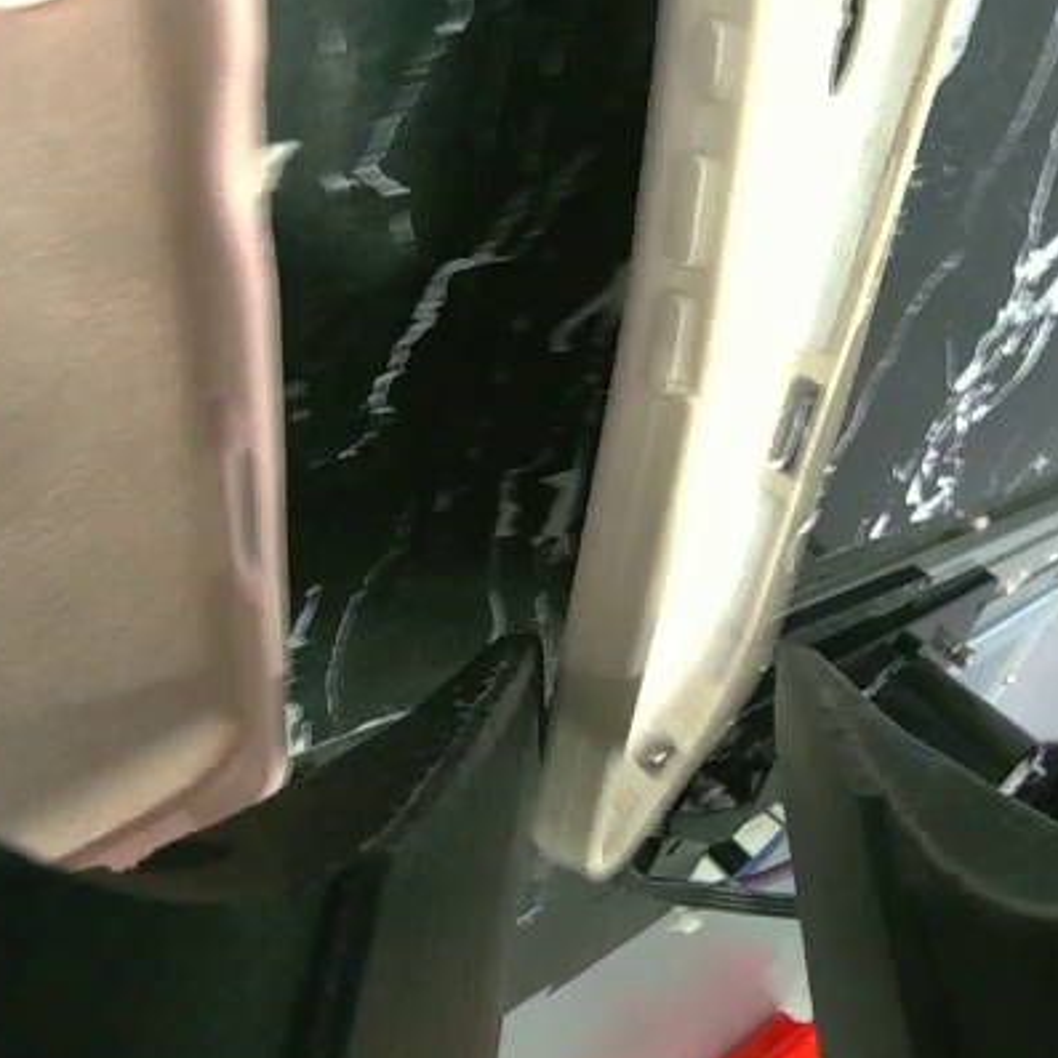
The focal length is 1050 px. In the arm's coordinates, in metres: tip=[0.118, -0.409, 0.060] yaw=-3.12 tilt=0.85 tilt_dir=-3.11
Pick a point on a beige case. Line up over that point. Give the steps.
Beige case: at (62, 566)
Where the gripper would land: (480, 537)
Gap right in the picture ≈ -0.052 m
Gap up in the picture ≈ 0.041 m (measured in the arm's xy plane; from this camera angle, the point appears below the landing spot)
Picture right, in the arm's axes = (cos(yaw), sin(yaw)) = (cos(-3.12), sin(-3.12)) = (-1.000, -0.022)
Picture up, in the arm's axes = (-sin(yaw), cos(yaw)) = (0.022, -1.000)
Move = gap right × picture right + gap up × picture up = -0.052 × (-1.000, -0.022) + 0.041 × (0.022, -1.000) = (0.053, -0.040) m
Goal = tip + move = (0.118, -0.409) + (0.053, -0.040) = (0.171, -0.449) m
Distance to move = √(0.053² + (-0.040)²) = 0.066 m
Lined up before moving (within 0.02 m)? 0.066 ≥ 0.02, so no
